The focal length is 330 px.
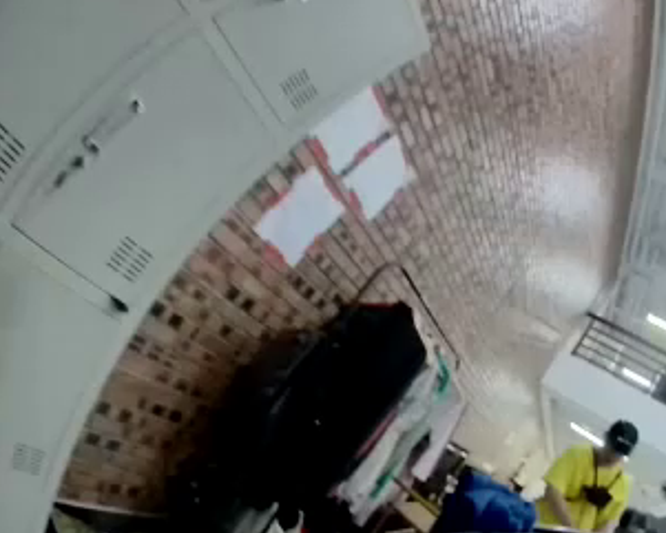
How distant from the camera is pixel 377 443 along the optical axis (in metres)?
0.982

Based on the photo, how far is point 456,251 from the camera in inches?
55.34

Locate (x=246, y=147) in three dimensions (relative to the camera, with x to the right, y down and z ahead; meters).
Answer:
(-0.154, -0.208, 0.641)

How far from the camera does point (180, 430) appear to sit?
37.23 inches

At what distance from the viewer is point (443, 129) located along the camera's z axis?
119.8 centimetres

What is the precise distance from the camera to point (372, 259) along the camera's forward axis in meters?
1.194

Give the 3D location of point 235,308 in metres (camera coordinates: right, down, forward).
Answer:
(-0.268, 0.106, 0.982)

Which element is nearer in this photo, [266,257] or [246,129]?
[246,129]

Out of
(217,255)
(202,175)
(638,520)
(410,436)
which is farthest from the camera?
(410,436)

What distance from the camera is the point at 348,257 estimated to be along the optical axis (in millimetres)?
1138

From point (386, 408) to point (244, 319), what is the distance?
48.5cm

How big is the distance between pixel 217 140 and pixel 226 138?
1.5 cm

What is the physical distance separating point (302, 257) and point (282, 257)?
6.1cm

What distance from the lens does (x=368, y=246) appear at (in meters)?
1.166

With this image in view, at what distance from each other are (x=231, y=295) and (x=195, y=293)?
0.094 meters

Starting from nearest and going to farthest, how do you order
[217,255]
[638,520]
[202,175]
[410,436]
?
[638,520], [202,175], [217,255], [410,436]

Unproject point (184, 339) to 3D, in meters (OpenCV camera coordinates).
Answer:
(-0.397, 0.169, 0.921)

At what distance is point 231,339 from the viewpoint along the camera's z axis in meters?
0.990

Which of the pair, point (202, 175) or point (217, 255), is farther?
point (217, 255)

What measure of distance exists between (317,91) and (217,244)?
440mm

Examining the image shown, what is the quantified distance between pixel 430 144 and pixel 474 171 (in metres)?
0.269

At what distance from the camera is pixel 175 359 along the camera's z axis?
91.5cm

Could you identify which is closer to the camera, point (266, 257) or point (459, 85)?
point (266, 257)
